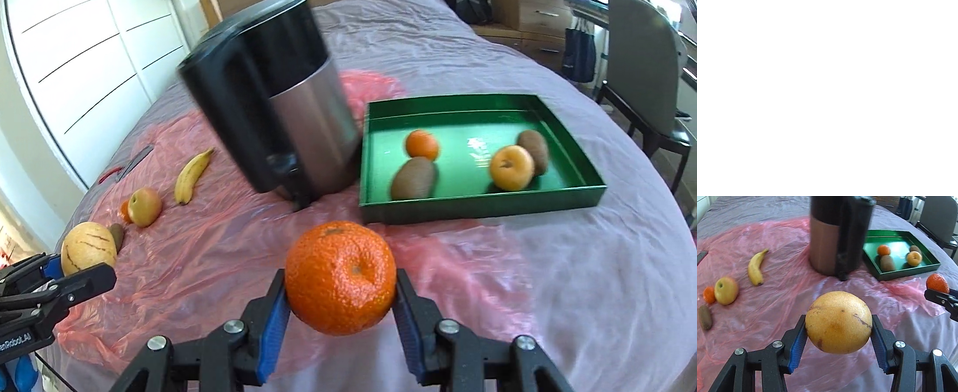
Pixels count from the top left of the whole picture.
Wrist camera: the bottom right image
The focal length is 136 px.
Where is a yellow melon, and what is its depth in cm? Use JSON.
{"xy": [838, 322], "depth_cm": 8.4}
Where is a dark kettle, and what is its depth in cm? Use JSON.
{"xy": [840, 227], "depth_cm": 24.0}
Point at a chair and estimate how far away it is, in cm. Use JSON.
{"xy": [939, 211], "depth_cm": 82.1}
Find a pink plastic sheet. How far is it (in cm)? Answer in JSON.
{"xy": [775, 311], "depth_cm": 25.7}
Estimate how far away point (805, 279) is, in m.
0.332
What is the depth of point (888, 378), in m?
0.192
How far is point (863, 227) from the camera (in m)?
0.186
